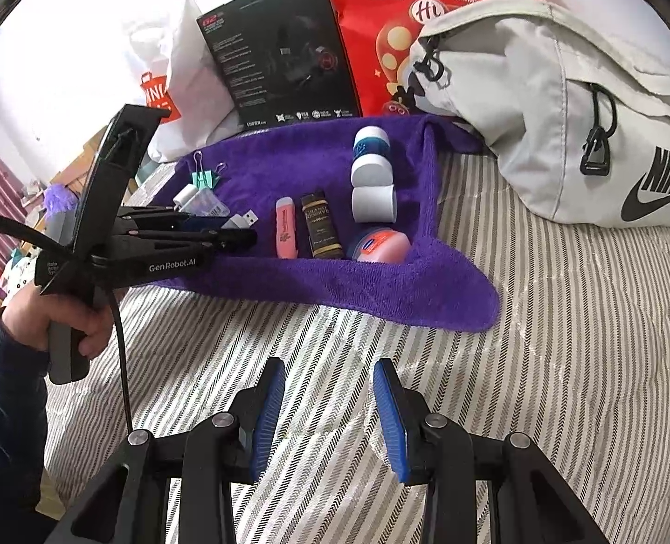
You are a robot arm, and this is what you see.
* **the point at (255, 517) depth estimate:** 11.7 cm
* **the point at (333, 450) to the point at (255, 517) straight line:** 6.7 cm
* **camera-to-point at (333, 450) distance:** 13.7 cm
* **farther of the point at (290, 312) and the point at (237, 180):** The point at (237, 180)
